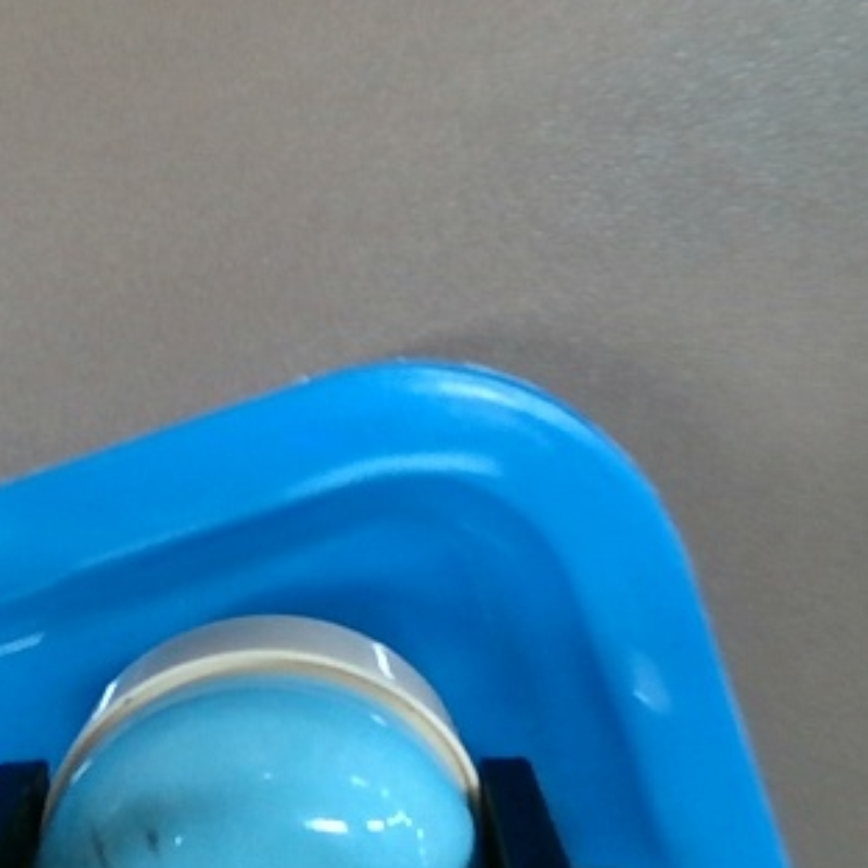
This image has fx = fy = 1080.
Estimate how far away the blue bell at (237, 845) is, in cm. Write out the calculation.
True size ≈ 5.2 cm
Edge pixels: (40, 845), (479, 845)
Apparent size = 479 - 40 = 439 px
Distance = focal length × true size / apparent size = 1080 × 5.2 / 439 = 12.8 cm
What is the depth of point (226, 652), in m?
0.141
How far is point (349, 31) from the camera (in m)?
0.165
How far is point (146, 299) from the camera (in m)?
0.168
